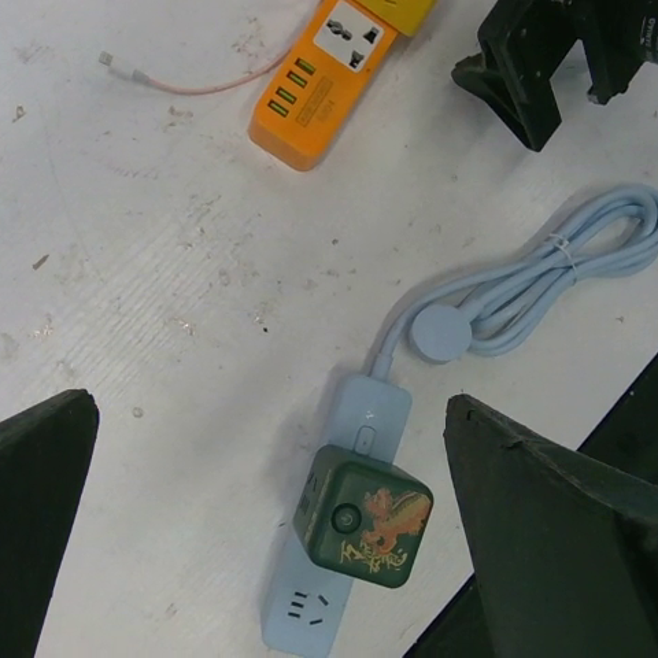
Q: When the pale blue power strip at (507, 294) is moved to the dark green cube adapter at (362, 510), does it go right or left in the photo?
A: left
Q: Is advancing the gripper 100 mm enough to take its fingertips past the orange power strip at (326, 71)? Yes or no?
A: no
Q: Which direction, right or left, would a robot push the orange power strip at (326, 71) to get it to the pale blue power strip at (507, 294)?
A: right
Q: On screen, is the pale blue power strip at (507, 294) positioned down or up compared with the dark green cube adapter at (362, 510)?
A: up
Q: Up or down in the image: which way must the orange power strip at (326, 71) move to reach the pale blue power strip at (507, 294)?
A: down
